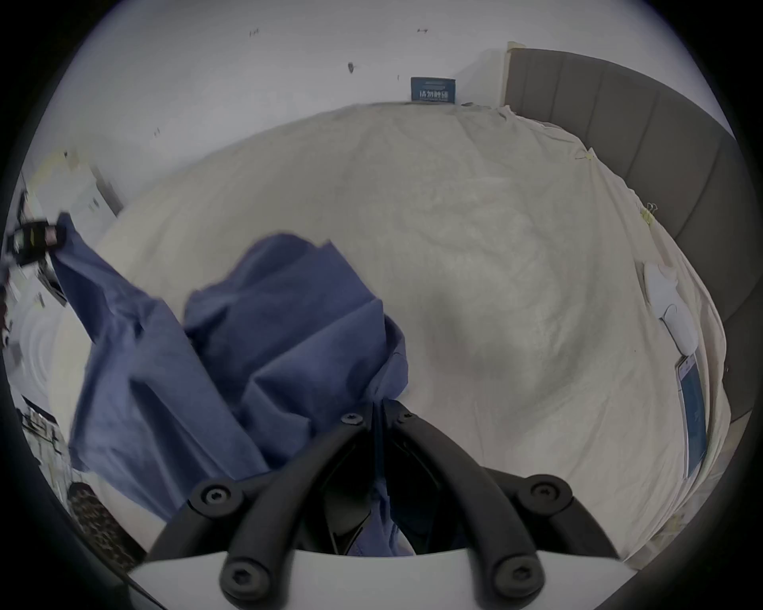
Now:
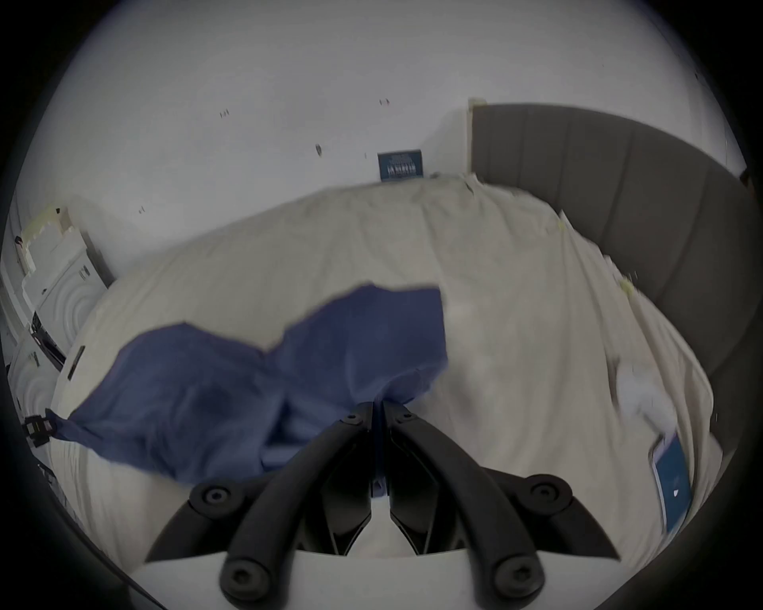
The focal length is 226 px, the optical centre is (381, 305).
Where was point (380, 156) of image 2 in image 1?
[414, 80]
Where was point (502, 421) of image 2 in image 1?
[544, 268]
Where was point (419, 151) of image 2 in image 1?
[453, 80]
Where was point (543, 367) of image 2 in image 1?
[575, 239]
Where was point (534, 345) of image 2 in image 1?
[566, 221]
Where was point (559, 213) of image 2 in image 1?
[588, 148]
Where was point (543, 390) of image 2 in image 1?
[578, 256]
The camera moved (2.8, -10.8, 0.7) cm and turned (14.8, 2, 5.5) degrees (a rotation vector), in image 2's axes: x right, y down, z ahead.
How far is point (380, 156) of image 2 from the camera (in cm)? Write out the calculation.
Same point in image 1: (414, 80)
Lens distortion: too large to triangulate
Depth by eye ≈ 77.8 cm
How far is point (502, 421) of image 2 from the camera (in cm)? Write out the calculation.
Same point in image 1: (544, 268)
Lens distortion: too large to triangulate
Depth by eye ≈ 17.1 cm
